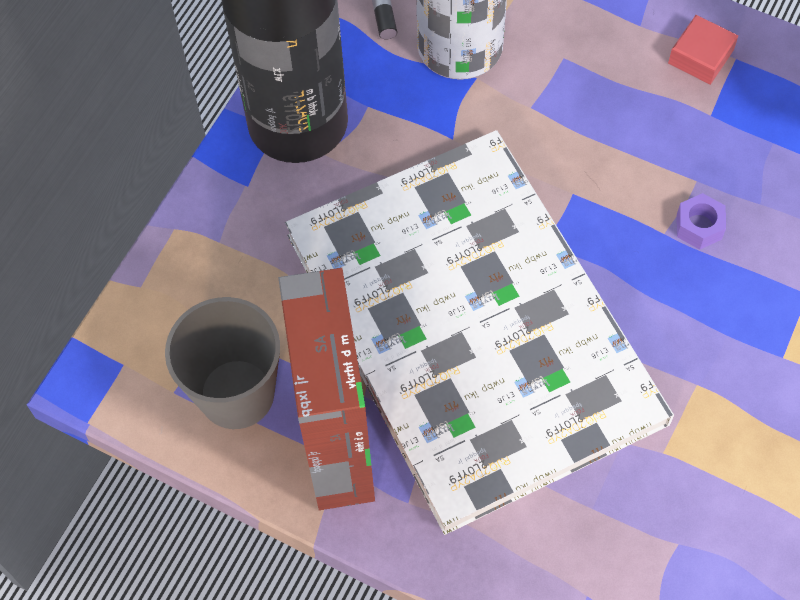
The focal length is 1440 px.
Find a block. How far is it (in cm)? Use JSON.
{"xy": [703, 49], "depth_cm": 108.1}
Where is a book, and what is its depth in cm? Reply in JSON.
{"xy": [479, 331], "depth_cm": 98.4}
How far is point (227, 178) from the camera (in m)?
1.064
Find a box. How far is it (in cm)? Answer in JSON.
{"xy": [328, 387], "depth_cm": 80.6}
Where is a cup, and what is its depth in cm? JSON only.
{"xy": [225, 360], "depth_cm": 99.2}
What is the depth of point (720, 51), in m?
1.080
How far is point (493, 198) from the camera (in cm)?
103.0
